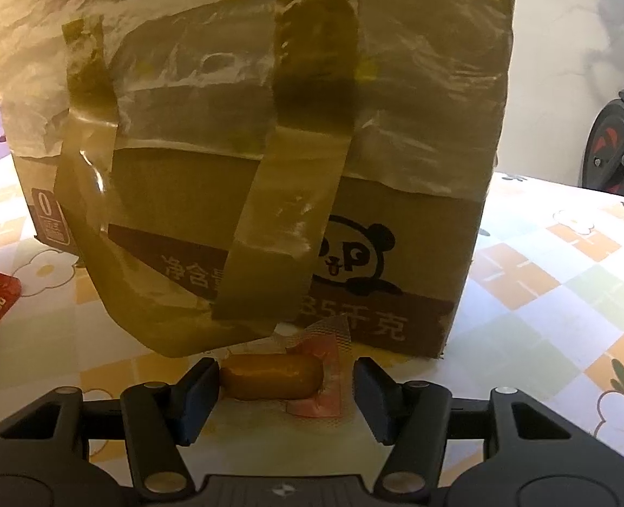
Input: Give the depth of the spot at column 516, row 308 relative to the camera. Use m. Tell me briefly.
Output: Measured from the camera, the spot at column 516, row 308 is 0.209 m away.
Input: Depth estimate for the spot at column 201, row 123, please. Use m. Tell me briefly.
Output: The spot at column 201, row 123 sits 0.150 m from the camera.
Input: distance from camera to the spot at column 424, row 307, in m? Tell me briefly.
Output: In camera coordinates, the spot at column 424, row 307 has a depth of 0.162 m.
